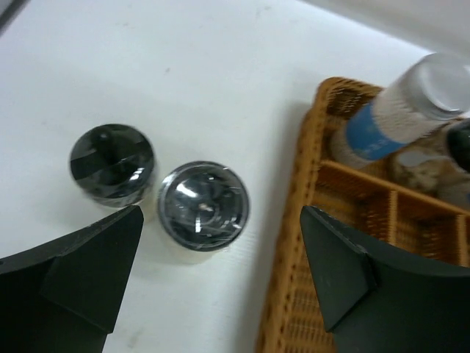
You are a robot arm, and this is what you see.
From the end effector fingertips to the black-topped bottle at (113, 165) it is 0.10 m.
